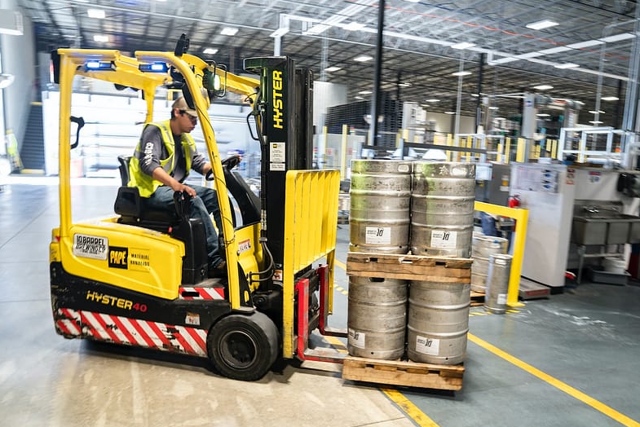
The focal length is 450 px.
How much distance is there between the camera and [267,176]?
378 centimetres

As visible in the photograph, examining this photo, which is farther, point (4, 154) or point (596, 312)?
point (4, 154)

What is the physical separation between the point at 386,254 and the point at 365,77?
25.9m

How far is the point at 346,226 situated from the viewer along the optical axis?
11877 mm

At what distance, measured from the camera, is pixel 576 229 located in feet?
22.0

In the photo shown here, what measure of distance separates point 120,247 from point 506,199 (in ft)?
25.2

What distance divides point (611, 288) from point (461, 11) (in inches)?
366

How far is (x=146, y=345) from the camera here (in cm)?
376

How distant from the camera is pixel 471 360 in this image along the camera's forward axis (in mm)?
4234

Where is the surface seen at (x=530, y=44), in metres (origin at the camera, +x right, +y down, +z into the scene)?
(8.23, -6.62, 17.66)

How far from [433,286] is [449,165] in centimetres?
94

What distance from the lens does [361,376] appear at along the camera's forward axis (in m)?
3.51

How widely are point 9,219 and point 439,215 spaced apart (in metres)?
11.0

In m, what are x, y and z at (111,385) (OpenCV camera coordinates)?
(-1.61, 1.33, 3.46)

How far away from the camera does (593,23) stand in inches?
584

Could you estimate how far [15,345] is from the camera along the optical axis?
4.18 meters

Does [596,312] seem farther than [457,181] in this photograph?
Yes

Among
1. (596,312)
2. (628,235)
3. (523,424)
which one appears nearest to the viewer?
(523,424)

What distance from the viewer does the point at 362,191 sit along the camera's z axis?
358cm

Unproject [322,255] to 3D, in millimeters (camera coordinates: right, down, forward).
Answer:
(22, 382, 4106)

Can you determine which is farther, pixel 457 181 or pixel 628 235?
pixel 628 235

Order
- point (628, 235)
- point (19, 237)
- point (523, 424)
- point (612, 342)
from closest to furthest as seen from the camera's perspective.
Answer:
point (523, 424) → point (612, 342) → point (628, 235) → point (19, 237)

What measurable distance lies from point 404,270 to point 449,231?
1.51 ft
